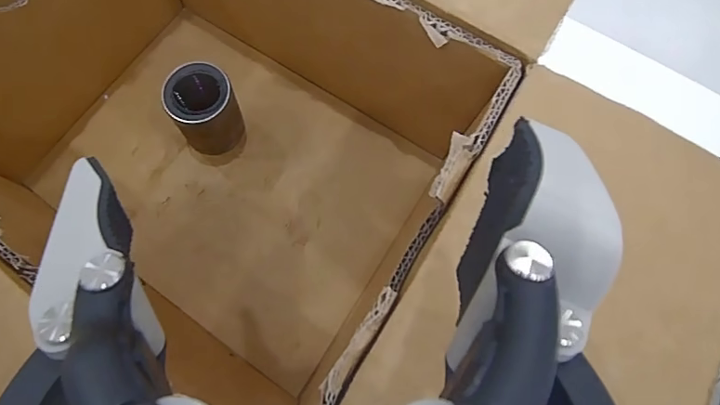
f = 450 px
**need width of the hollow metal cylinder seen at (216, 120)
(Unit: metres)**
0.046

